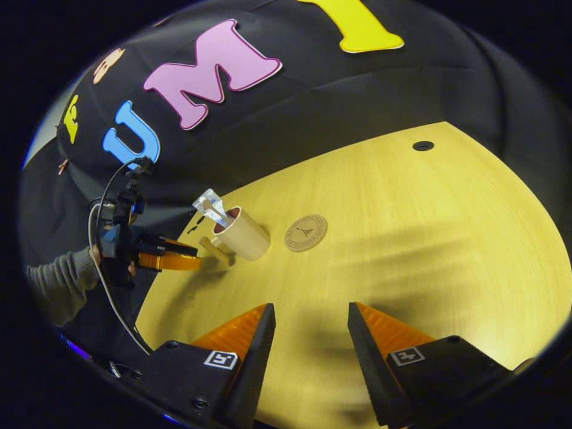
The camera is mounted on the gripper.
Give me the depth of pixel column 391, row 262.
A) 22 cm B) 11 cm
A) 22 cm

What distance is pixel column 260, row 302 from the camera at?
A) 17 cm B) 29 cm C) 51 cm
B) 29 cm

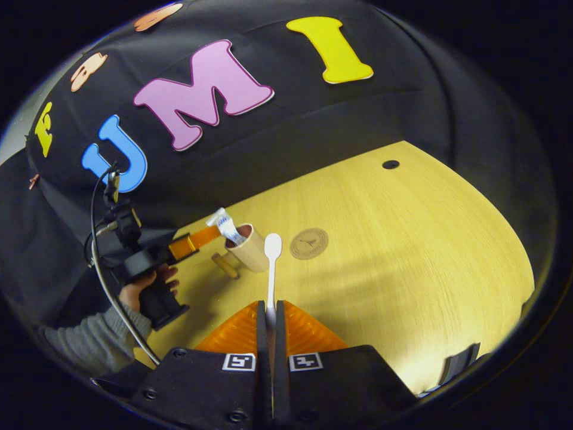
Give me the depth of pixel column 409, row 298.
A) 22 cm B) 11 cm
A) 22 cm

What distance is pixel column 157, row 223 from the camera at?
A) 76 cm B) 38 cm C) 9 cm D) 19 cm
A) 76 cm

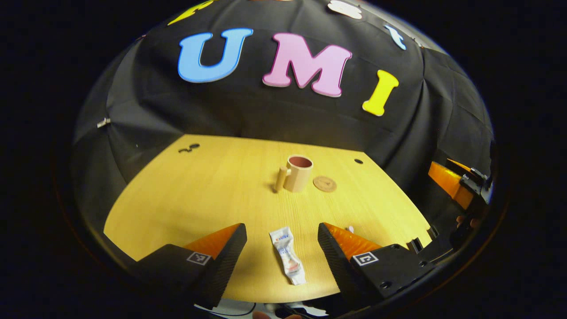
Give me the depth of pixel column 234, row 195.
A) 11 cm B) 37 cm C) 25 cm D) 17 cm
B) 37 cm

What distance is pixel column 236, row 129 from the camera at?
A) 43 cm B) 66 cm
B) 66 cm

